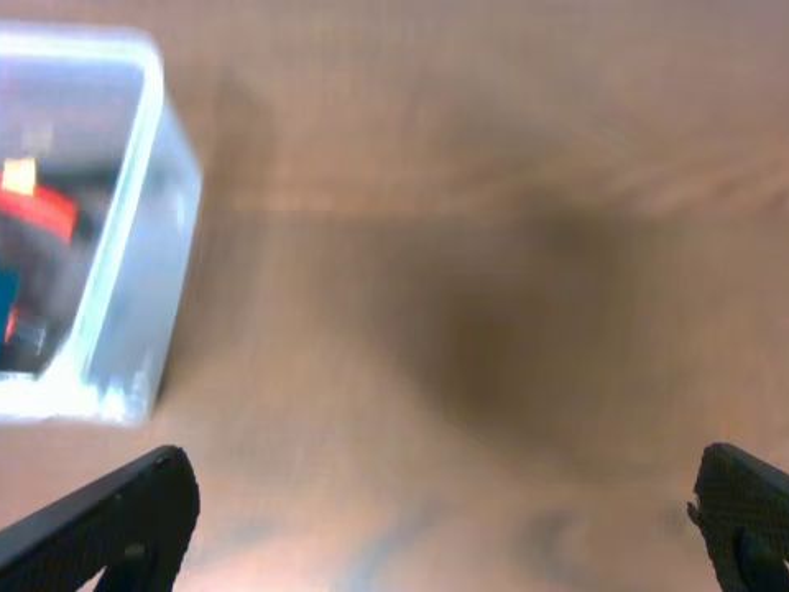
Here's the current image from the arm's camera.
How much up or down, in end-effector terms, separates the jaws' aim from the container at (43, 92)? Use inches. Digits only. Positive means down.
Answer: -2.0
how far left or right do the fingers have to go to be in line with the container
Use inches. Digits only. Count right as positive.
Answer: -9.1
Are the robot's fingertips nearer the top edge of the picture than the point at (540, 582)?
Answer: yes
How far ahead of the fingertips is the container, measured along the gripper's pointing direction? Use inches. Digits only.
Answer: 10.0
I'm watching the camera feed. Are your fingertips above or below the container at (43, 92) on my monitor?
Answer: below
